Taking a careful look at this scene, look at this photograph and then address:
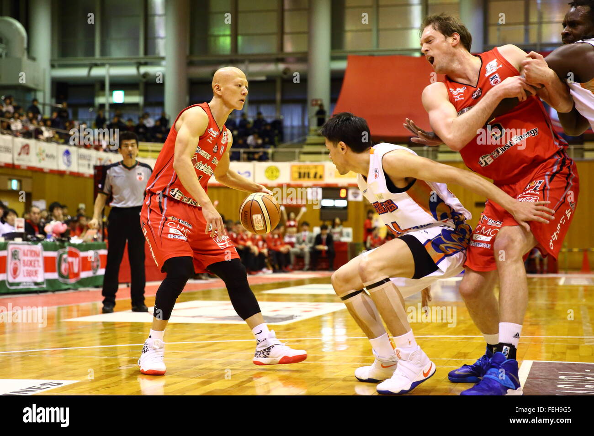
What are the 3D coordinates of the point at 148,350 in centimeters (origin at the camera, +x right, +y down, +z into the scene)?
(-87, 77, 365)

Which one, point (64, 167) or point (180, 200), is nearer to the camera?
point (180, 200)

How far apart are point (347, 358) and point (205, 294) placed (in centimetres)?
603

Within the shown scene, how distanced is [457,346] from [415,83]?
1964cm

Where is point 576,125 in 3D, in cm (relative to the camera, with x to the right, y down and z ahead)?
(141, -47, 318)

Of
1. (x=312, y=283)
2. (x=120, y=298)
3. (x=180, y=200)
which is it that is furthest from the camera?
(x=312, y=283)

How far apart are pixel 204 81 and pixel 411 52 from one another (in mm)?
9089

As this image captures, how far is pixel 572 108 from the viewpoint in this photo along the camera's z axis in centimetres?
308

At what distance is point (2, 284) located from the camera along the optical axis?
9383 mm

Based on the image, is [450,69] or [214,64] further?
[214,64]

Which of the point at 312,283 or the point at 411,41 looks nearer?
the point at 312,283

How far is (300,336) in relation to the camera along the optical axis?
5.22 metres

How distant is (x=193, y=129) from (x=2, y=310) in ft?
16.0

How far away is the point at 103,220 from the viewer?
14.5 m

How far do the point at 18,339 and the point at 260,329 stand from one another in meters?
2.32

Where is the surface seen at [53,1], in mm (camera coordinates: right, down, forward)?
(-10348, -9221, 26719)

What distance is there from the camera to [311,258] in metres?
19.3

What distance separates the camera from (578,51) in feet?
9.24

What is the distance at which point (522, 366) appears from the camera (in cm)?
367

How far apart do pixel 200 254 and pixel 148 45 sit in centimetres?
2499

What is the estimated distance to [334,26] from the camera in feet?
84.9

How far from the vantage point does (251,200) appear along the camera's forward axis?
170 inches
